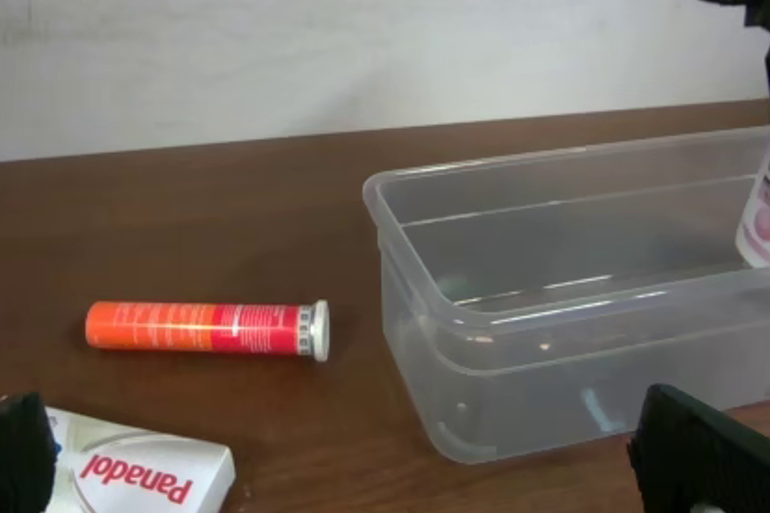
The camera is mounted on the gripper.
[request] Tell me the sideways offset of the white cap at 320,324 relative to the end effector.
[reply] left: 16 millimeters
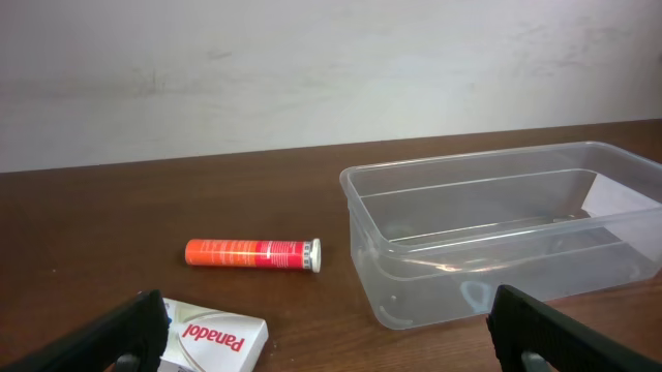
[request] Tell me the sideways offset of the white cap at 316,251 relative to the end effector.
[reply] left: 16 millimeters
